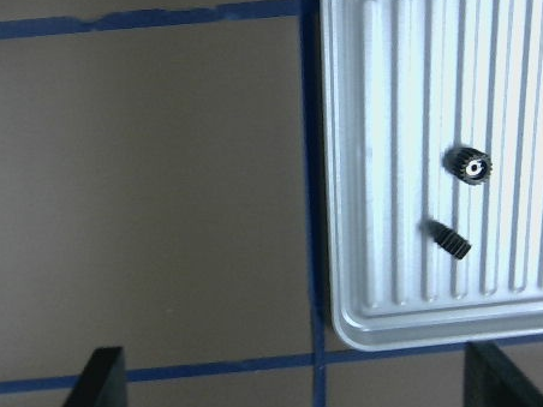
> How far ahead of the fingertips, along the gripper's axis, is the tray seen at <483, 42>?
18.5 cm.
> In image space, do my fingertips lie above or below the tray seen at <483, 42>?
Below.
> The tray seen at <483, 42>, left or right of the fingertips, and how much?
12.6 cm right.
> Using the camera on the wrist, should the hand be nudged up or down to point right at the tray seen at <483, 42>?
Up.
